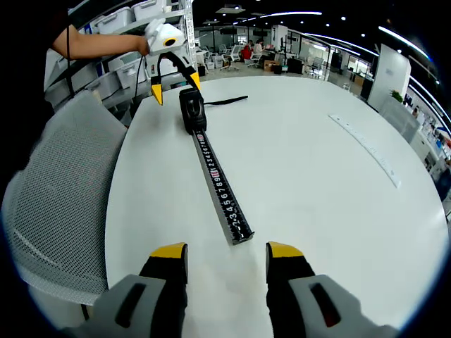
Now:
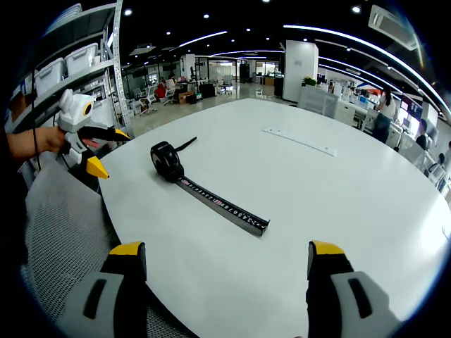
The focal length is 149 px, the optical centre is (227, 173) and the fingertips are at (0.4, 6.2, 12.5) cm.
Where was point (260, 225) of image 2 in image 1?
[240, 231]
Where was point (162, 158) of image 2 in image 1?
[183, 104]
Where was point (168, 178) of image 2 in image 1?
[187, 128]
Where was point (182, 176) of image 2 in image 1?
[202, 130]
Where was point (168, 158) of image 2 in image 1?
[188, 105]
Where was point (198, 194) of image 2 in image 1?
[202, 155]
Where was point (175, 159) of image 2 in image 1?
[196, 108]
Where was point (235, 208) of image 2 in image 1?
[228, 190]
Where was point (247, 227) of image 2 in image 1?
[225, 223]
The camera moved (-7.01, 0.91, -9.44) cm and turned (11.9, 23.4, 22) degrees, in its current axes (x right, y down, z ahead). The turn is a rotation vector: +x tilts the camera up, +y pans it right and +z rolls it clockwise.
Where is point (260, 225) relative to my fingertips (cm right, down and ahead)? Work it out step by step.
Same point in image 1: (240, 231)
Lens distortion: small
Corrected for the turn = (240, 231) rotated by (-11.9, -23.4, -22) degrees = (208, 273)
Shift in x = 208 - 260 = -52 px
Pixels from centre = 208 - 227 = -19 px
Depth = (focal length * move right - pixels from centre * move ahead) / shift = (149 * (-7.01) - (-19) * (-9.44)) / (-52) = (-1044.49 - 179.36) / (-52) = -1223.85 / (-52) = 23.5 cm
Right of the camera ~ 5.4 cm
Down from the camera ~ 8.7 cm
Offset = (right, down, depth) - fingertips = (5.4, 8.7, 23.5) - (0.4, 6.2, 12.5) = (5.0, 2.5, 11.0) cm
Would the fingertips close on that exact spot? no
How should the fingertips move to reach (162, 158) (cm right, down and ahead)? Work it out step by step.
Same point in image 1: (183, 104)
Lens distortion: large, but it has little effect on this depth
Corrected for the turn = (183, 104) rotated by (-11.9, -23.4, -22) degrees = (86, 163)
Shift in x = 86 - 162 = -76 px
Pixels from centre = 86 - 227 = -141 px
Depth = (focal length * move right - pixels from centre * move ahead) / shift = (149 * (-7.01) - (-141) * (-9.44)) / (-76) = (-1044.49 - 1331.04) / (-76) = -2375.53 / (-76) = 31.3 cm
Right of the camera ~ -14.7 cm
Down from the camera ~ -3.4 cm
Offset = (right, down, depth) - fingertips = (-14.7, -3.4, 31.3) - (0.4, 6.2, 12.5) = (-15.1, -9.6, 18.8) cm
Would the fingertips close on that exact spot? no
